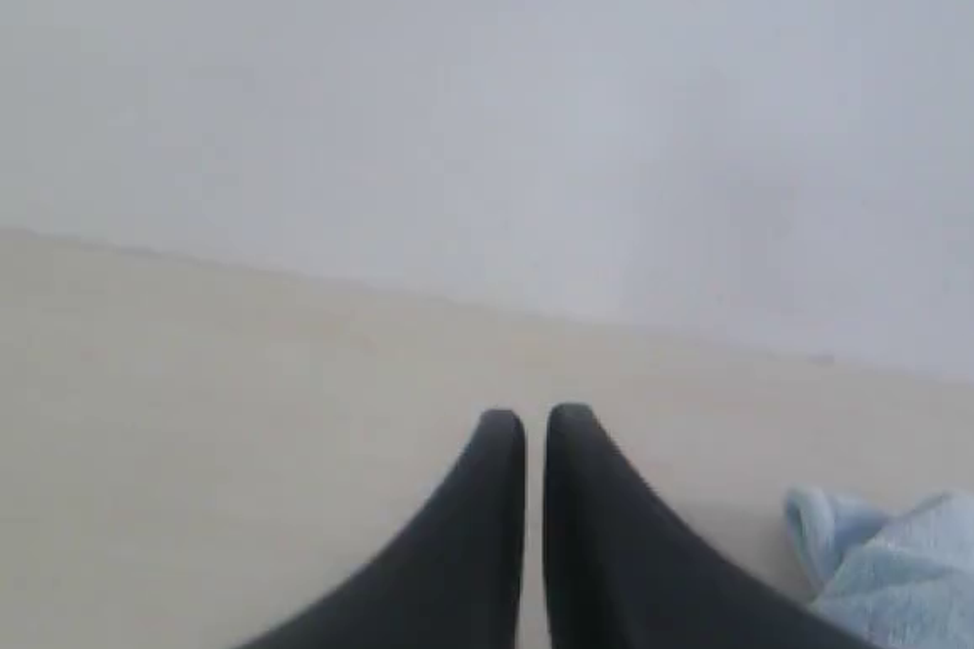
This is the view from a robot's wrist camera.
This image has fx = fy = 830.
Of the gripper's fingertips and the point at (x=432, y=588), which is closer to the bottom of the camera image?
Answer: The point at (x=432, y=588).
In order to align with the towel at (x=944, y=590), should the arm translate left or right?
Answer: Right.
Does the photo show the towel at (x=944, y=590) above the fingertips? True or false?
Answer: False.
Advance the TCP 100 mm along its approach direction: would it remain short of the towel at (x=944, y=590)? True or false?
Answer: True.
